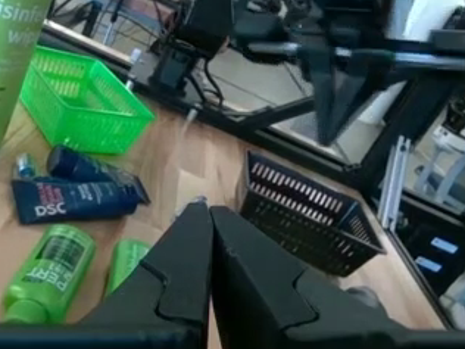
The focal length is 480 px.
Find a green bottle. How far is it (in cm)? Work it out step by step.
Location: (50, 273)
Edge pixels: (22, 265), (76, 290)
Apparent size = sqrt((76 - 22)^2 + (290 - 265)^2) = 60 px
Physical size: about 3.8 cm
Depth = focal length * physical size / apparent size = 480 * 3.8 / 60 = 30.4 cm
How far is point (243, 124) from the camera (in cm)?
78.3
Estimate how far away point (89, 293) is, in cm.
33.6
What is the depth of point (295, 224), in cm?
52.7
